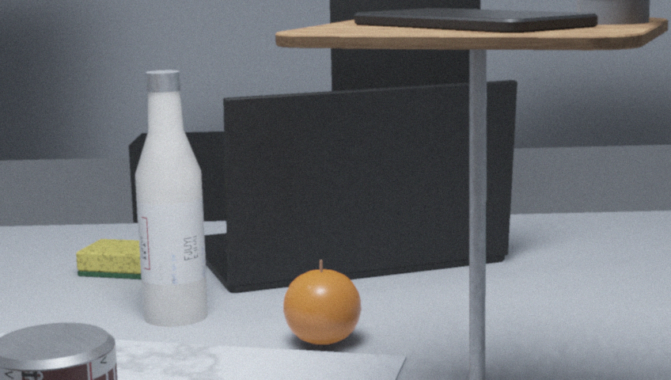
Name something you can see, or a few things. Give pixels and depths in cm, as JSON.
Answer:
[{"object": "laptop", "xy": [358, 183], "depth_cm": 112.7}, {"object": "bottle", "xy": [170, 212], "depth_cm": 100.0}]

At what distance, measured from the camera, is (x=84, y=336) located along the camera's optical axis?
65.6 centimetres

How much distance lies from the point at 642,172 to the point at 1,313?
407.5 centimetres

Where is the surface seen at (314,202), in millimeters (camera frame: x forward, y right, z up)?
(1118, -21, -12)

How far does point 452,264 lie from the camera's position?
119.0 cm

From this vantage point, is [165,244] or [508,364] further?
[165,244]

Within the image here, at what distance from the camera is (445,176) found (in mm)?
1157

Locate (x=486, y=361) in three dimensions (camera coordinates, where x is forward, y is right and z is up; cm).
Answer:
(91.6, 12.4, -14.1)

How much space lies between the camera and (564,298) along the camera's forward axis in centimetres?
107.9

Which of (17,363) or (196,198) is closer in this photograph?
(17,363)

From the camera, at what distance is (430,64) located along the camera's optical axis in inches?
97.94

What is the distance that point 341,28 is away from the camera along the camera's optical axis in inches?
27.89

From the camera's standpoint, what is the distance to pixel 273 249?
111.8 centimetres

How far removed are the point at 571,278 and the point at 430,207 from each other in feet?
0.531

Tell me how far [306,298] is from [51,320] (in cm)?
27.3

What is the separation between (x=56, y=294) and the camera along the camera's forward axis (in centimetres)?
113.2

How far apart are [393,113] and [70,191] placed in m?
3.750

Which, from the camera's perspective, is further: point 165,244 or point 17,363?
point 165,244
